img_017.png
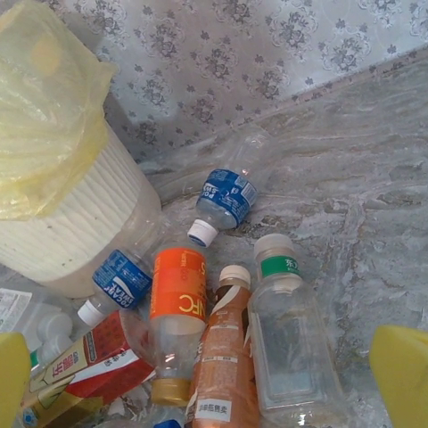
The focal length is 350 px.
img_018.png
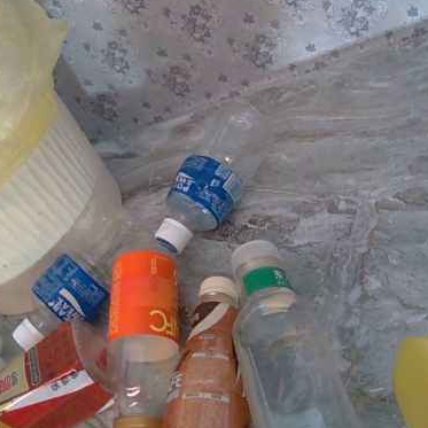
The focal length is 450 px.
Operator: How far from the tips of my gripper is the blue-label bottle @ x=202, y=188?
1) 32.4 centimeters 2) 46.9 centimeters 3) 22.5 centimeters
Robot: 1)
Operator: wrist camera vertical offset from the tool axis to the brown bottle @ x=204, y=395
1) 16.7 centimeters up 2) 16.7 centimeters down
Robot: 2)
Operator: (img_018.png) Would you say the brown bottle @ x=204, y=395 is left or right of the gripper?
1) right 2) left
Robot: 1)
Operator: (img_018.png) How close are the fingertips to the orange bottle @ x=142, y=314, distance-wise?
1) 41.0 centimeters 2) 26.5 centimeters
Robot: 2)
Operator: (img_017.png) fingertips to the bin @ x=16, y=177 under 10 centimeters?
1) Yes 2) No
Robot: 2)
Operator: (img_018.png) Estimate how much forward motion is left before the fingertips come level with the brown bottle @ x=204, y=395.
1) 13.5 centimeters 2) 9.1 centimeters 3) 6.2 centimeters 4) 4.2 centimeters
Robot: 1)
